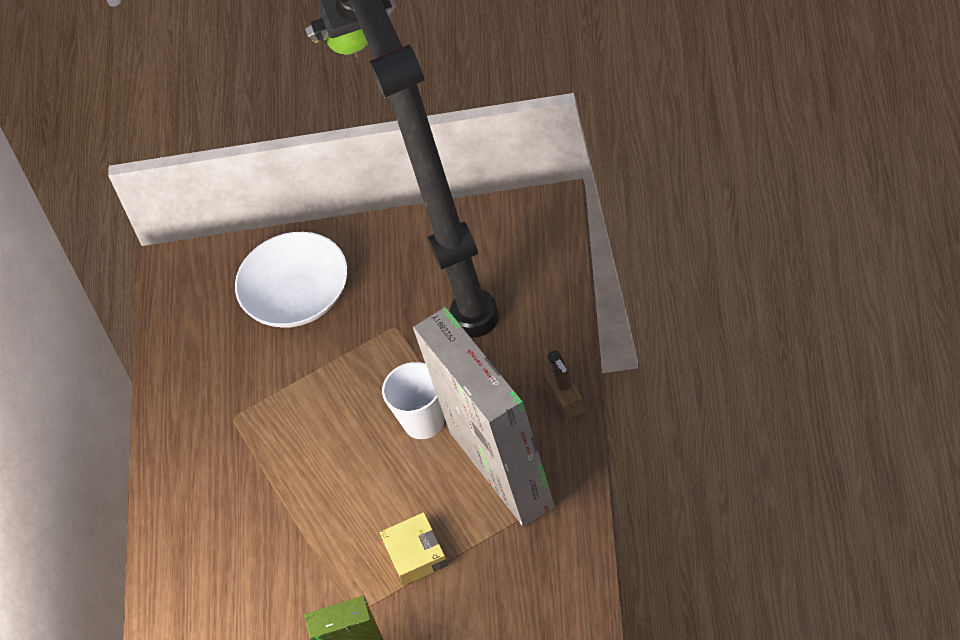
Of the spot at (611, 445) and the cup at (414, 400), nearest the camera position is the cup at (414, 400).
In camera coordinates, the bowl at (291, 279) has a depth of 14 ft.
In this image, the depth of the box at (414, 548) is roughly 13 ft.
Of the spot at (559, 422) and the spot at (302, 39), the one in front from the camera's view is the spot at (559, 422).
